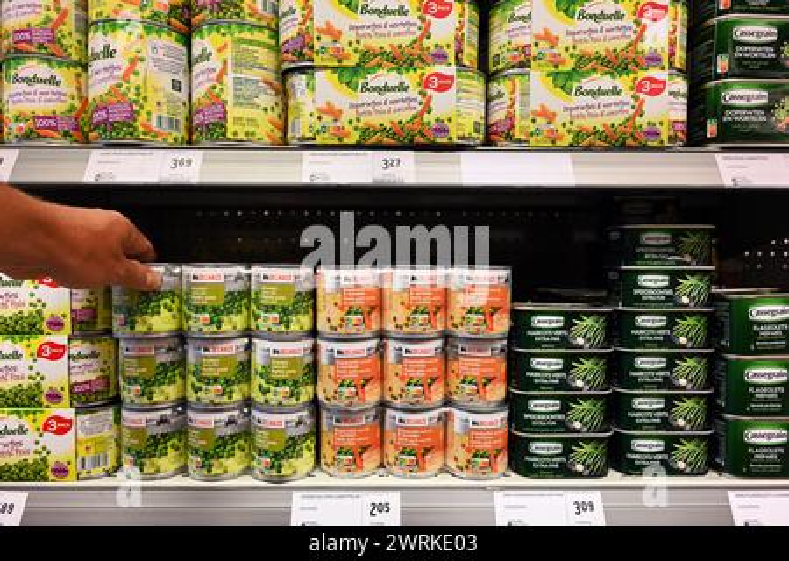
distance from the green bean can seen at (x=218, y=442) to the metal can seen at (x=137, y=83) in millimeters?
approximately 360 mm

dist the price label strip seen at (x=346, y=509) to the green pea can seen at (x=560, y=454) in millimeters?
approximately 222 mm

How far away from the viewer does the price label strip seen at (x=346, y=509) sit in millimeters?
approximately 707 mm

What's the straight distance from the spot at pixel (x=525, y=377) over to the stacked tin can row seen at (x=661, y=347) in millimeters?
approximately 144 mm

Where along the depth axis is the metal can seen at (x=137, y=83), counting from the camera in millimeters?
approximately 714 mm

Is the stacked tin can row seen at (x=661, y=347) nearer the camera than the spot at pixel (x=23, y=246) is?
no

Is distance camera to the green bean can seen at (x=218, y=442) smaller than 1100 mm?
yes

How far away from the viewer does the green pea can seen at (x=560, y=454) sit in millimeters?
approximately 747 mm

